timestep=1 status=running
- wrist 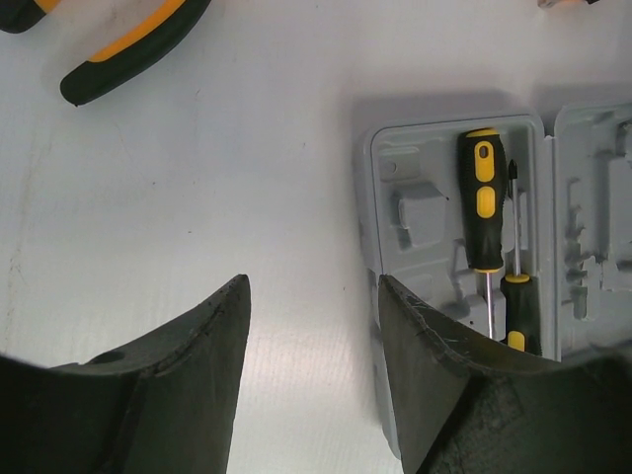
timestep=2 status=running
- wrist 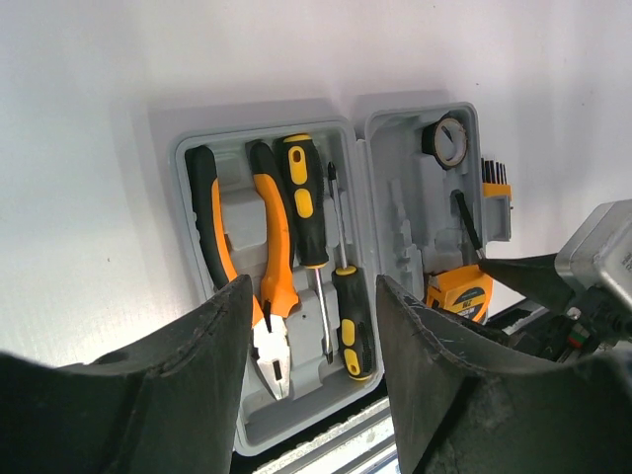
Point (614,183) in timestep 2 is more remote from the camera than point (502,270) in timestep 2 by 226 mm.
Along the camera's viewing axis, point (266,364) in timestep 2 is 239 mm out.
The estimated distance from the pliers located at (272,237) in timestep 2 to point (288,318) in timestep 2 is 54 mm.
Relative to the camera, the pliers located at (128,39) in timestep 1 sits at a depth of 163 mm.
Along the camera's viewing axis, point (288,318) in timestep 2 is 244 mm out.
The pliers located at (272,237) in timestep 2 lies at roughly 231 mm from the camera.
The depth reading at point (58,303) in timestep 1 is 183 mm.
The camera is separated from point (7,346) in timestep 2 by 185 mm.
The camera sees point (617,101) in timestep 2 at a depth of 490 mm.
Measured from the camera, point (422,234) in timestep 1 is 221 mm away.
